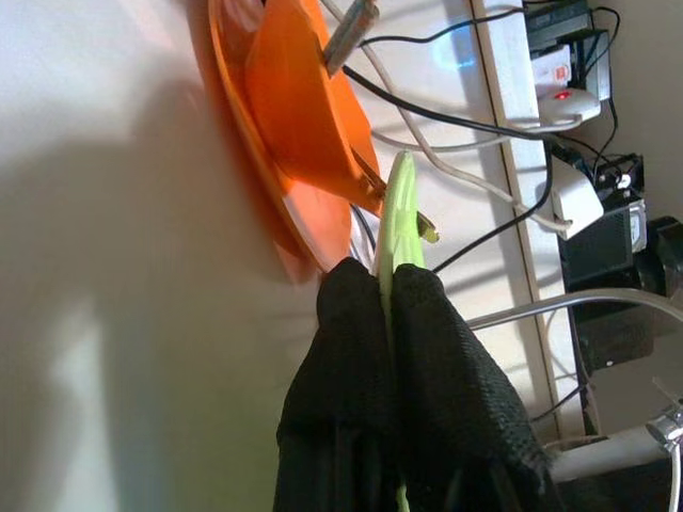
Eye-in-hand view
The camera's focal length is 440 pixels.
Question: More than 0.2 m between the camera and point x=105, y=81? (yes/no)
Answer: No

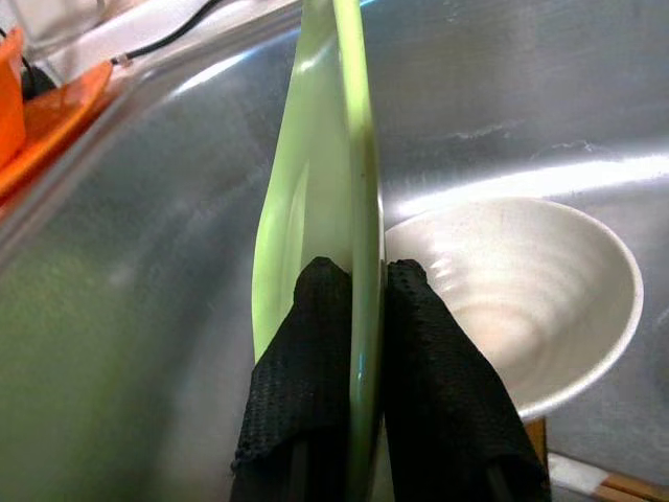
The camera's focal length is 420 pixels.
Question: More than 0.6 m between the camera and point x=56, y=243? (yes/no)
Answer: No

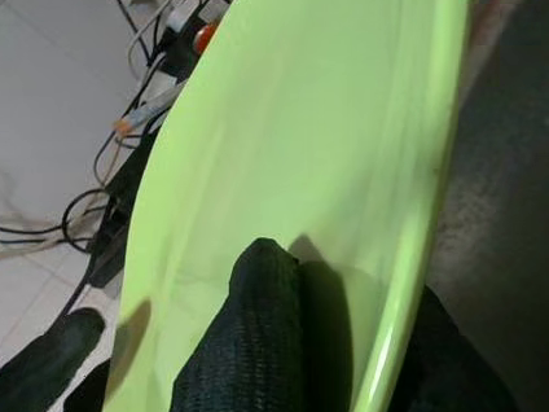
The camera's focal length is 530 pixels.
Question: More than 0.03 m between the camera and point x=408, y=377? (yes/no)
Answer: Yes

